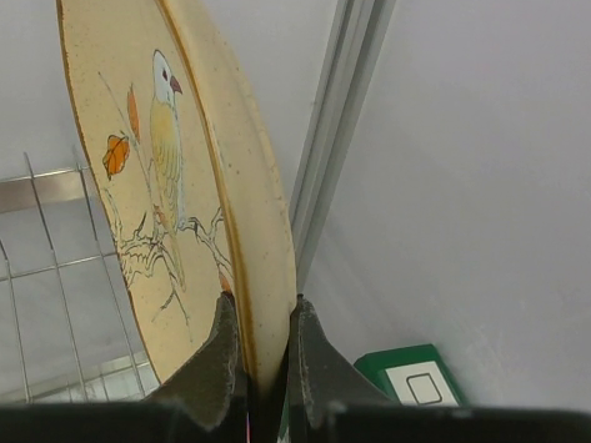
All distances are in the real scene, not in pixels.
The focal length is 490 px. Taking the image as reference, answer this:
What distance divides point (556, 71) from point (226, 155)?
0.236 metres

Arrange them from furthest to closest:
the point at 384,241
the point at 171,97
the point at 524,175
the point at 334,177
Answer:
the point at 334,177 > the point at 384,241 > the point at 524,175 > the point at 171,97

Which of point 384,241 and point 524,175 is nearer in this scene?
point 524,175

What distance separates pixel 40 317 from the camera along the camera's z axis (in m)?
0.473

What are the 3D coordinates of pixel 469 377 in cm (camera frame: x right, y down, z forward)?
(13.2, 11.9, 37.1)

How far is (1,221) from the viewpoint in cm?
37.4

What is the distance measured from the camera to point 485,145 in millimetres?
316

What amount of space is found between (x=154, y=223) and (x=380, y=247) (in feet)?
0.906

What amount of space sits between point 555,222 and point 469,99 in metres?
0.095

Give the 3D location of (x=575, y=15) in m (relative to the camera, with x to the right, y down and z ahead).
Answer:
(0.139, -0.102, 0.250)

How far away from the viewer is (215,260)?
0.160 meters

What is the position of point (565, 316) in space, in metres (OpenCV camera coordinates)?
(0.157, 0.056, 0.287)

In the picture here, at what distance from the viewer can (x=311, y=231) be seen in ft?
1.755

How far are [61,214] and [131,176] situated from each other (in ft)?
0.722

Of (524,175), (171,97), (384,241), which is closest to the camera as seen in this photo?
(171,97)

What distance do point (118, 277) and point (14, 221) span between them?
12.4 cm

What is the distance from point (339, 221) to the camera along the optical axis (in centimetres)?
49.5

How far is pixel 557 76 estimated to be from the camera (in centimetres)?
26.4

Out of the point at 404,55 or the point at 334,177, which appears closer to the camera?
the point at 404,55

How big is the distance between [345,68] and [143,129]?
24.5 centimetres

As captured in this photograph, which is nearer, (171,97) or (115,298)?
(171,97)

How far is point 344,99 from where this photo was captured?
0.411m

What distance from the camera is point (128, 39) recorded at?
0.166m
